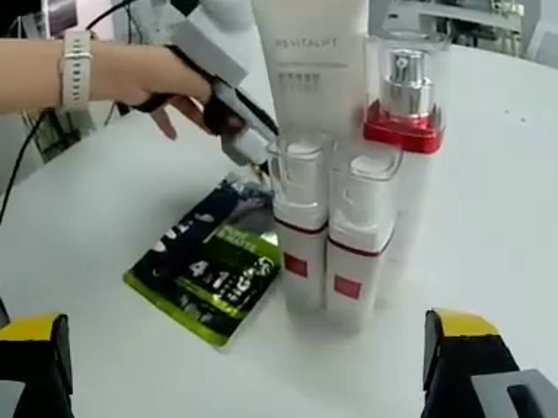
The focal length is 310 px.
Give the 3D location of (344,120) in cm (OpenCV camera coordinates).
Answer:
(3.3, -4.3, 14.6)

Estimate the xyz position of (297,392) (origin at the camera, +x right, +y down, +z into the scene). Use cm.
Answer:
(1.4, 11.0, 16.1)

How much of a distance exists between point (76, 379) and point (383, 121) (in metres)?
0.26

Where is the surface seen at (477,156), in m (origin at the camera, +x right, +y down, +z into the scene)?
(0.245, -0.057, 0.318)

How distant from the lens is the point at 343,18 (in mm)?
117

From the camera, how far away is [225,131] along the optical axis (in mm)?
238

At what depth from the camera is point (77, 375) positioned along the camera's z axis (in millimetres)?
166

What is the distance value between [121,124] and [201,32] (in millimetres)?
421

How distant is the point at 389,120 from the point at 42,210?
0.42 meters

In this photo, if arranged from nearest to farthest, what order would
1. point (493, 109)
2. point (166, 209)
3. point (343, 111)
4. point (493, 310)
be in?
point (343, 111), point (493, 310), point (166, 209), point (493, 109)

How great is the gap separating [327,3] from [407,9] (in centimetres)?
229.5

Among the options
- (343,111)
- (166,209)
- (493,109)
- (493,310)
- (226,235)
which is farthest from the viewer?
(493,109)

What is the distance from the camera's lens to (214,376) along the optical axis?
172 mm

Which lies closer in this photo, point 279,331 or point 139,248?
point 279,331

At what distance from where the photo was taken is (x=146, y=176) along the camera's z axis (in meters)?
0.36

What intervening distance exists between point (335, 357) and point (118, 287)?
0.18 m

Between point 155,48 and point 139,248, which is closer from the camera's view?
point 155,48

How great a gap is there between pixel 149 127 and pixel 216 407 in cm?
46.5

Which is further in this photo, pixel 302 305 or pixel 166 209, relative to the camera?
pixel 166 209

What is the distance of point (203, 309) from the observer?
0.21 metres

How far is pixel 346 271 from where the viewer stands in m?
0.15

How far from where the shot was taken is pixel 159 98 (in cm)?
22.4

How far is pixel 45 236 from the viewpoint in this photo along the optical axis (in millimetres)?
289
